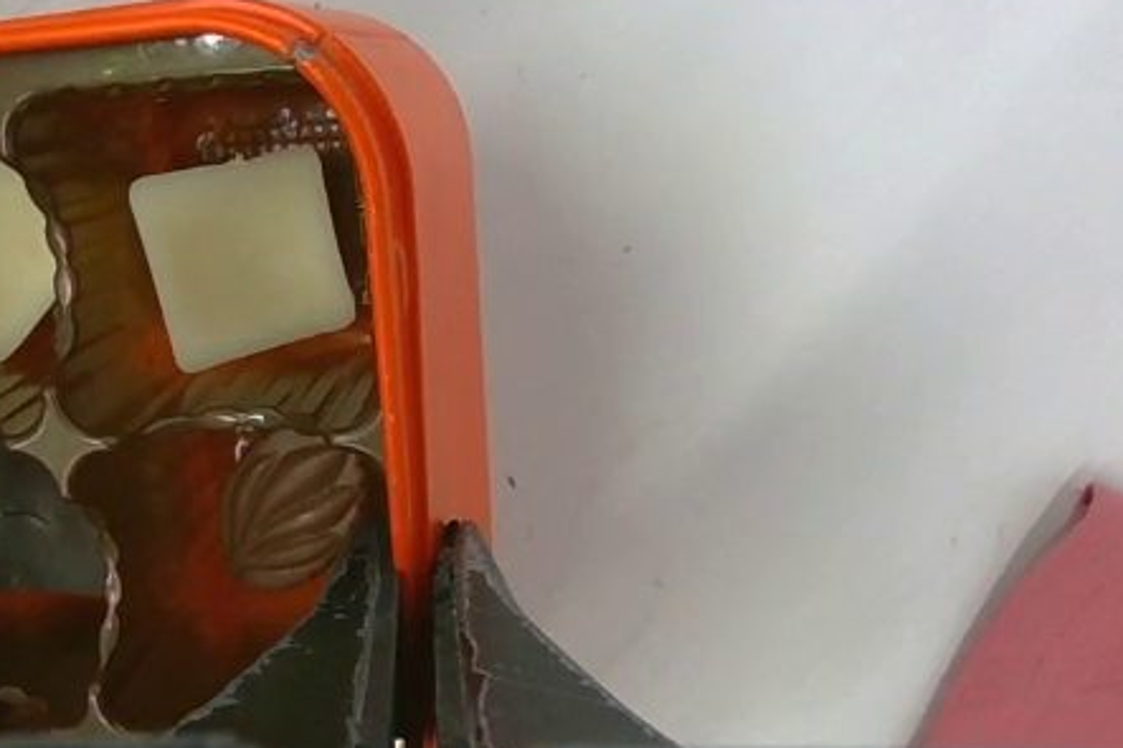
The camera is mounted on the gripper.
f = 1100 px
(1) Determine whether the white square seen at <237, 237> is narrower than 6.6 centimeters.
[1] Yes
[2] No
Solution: 1
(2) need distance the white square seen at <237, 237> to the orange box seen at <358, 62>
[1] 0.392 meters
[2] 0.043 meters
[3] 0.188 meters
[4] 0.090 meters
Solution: 2
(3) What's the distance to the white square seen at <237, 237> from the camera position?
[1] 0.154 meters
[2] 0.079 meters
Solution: 1
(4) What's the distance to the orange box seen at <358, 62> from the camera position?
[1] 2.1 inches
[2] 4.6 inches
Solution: 2
